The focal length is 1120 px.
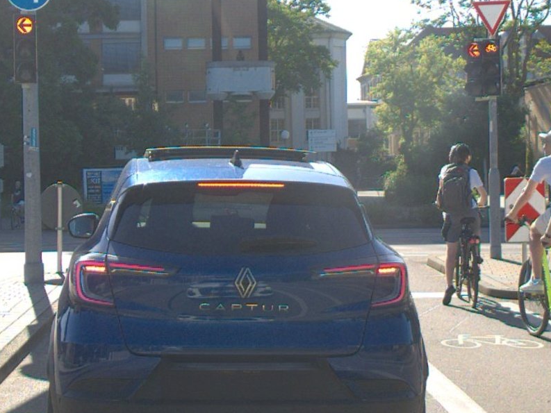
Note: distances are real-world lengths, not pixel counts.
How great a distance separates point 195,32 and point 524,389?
72695mm

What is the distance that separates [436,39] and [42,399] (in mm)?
68587

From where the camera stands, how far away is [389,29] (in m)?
79.9

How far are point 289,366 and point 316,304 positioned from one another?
28cm

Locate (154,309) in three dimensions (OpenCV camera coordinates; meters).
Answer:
(-0.53, 0.43, 4.88)

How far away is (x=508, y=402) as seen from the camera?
757cm

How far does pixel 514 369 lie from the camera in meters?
8.68

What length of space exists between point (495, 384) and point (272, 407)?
12.1ft

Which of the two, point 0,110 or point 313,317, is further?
point 0,110

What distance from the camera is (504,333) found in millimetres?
10508

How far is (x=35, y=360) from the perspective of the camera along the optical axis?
8865 millimetres

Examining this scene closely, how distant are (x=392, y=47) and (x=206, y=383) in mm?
75028

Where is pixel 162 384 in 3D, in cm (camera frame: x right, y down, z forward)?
(-49, 74, 487)

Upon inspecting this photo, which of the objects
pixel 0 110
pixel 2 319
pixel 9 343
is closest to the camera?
pixel 9 343

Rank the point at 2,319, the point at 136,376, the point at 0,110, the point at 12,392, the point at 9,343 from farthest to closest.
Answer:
the point at 0,110 > the point at 2,319 > the point at 9,343 > the point at 12,392 > the point at 136,376

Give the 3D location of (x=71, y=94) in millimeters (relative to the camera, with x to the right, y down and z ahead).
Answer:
(-11622, -6117, 63381)

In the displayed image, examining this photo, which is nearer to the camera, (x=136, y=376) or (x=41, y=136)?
(x=136, y=376)

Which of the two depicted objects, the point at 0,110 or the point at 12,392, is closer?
the point at 12,392

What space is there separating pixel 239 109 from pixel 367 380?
63.7 meters

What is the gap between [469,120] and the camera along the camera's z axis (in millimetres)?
39530

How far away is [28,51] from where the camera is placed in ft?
176

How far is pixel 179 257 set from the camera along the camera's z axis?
480cm

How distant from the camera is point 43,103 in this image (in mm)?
51938
